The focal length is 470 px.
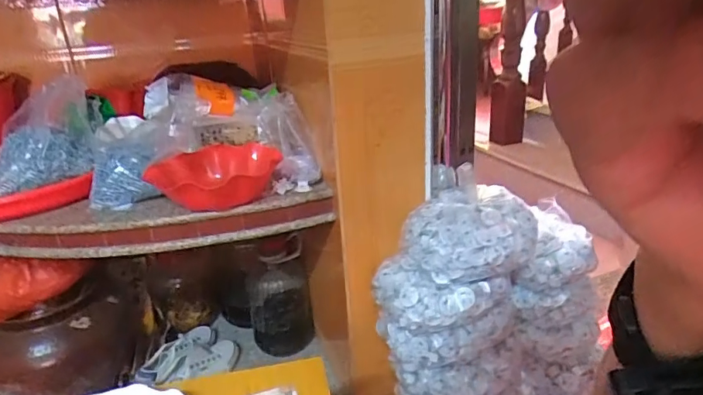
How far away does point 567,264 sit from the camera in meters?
0.808

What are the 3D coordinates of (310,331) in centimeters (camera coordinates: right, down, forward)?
(-11.1, 36.4, 128.4)

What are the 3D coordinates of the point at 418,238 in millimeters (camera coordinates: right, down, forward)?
(108, 67, 762)

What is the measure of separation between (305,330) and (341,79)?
764 mm

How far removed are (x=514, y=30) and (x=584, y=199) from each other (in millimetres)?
884

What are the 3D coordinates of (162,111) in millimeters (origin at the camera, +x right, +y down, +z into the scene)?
(-368, -168, 915)

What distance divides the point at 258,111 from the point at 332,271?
1.613ft

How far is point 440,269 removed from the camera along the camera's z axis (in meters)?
0.747

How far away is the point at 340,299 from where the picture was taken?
1.283 metres

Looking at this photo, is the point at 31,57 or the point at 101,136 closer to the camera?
the point at 101,136

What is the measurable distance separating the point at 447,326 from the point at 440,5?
516mm

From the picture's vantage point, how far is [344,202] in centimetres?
96.3

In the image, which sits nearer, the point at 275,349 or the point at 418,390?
the point at 418,390

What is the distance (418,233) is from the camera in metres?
0.762

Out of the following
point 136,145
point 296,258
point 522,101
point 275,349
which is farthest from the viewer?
point 522,101

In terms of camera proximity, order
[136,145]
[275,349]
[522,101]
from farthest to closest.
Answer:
[522,101]
[275,349]
[136,145]

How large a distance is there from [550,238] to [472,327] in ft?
0.726

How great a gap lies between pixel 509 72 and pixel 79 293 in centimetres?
187.5

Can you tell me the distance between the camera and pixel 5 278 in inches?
37.15

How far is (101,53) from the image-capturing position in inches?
47.66

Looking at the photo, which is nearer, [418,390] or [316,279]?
[418,390]

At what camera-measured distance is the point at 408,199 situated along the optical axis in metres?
1.095

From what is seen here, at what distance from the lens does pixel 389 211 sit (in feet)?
3.534
